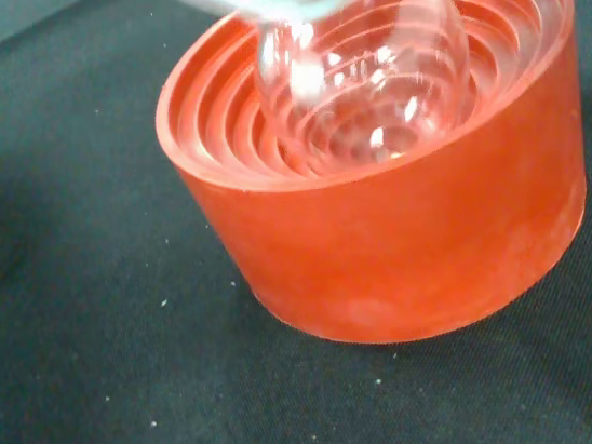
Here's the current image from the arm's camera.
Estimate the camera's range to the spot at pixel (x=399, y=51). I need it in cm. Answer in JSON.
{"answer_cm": 14.0}
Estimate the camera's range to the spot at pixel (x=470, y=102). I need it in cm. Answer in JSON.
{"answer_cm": 14.9}
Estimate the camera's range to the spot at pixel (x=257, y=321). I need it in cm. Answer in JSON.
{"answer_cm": 16.6}
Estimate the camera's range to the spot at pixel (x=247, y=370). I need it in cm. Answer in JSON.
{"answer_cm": 15.6}
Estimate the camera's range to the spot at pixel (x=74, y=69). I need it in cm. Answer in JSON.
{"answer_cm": 31.2}
